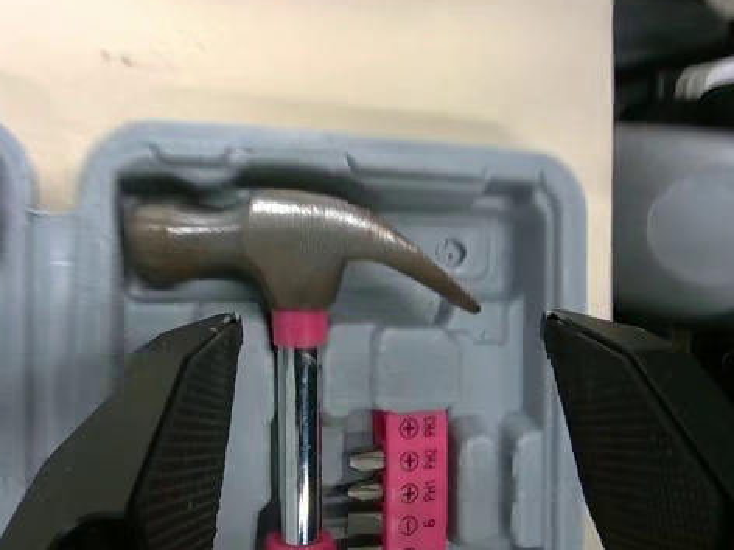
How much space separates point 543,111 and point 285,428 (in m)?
0.103

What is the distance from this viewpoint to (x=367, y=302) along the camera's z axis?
5.63 inches

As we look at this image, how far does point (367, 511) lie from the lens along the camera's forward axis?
143 mm

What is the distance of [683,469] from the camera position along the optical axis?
6.4cm

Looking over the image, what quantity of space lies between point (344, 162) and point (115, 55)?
0.185ft

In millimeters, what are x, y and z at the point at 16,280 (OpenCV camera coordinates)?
(-70, 1, 119)

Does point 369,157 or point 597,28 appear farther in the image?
point 597,28

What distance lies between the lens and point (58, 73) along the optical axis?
0.428ft

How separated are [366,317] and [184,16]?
0.081 meters

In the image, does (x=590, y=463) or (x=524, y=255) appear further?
(x=524, y=255)

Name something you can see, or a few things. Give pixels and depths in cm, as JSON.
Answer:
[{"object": "hammer", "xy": [294, 247], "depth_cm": 13.2}]

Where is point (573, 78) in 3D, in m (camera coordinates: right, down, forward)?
(0.054, -0.052, 0.162)

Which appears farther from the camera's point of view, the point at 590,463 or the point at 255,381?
the point at 255,381

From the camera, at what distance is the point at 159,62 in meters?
0.136

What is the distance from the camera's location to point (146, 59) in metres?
0.136

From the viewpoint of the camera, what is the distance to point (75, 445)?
2.55 inches

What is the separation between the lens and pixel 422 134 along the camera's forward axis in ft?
0.498

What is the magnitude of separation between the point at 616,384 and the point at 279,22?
0.111 metres
